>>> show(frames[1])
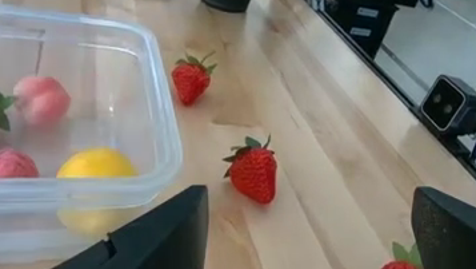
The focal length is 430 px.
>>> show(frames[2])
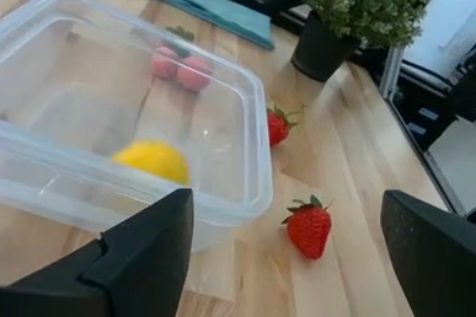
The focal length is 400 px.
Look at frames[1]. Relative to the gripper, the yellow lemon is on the left.
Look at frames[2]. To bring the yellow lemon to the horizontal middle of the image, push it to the right.
